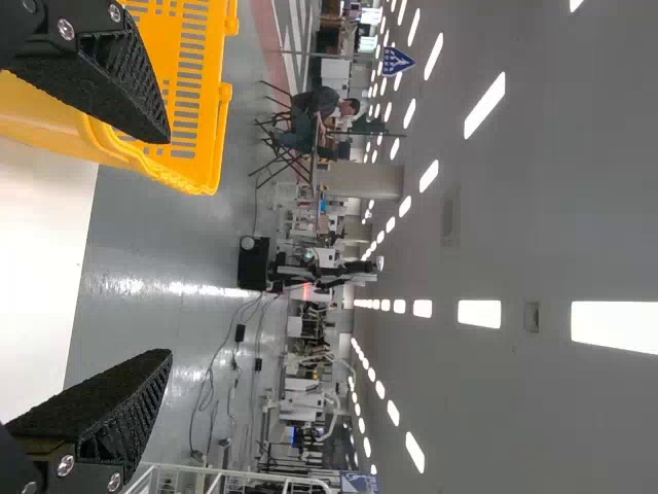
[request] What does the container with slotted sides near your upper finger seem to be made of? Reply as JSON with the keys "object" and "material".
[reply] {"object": "basket", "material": "plastic"}
[request] Depth of the yellow basket at (190, 104) from the viewer?
[reply] 0.48 metres from the camera.
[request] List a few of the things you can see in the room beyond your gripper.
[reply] Seated person, ceiling lights, floor cables, pillar, hanging sign
[request] Which would the camera see as farther away: the spot at pixel (156, 30) or the spot at pixel (152, 344)?
[reply] The spot at pixel (152, 344), by depth.
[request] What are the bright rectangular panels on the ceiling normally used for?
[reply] Lighting the room
[request] Distance of the spot at pixel (447, 429) from the lens?
[reply] Depth: 5.15 metres.
[request] For my depth test, please say which of the spot at pixel (612, 386) and the spot at pixel (527, 180) is the farther object.
[reply] It's the spot at pixel (527, 180).
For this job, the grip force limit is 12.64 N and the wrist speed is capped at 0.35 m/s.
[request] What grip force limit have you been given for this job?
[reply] The grip force limit for this job is 12.64 N.
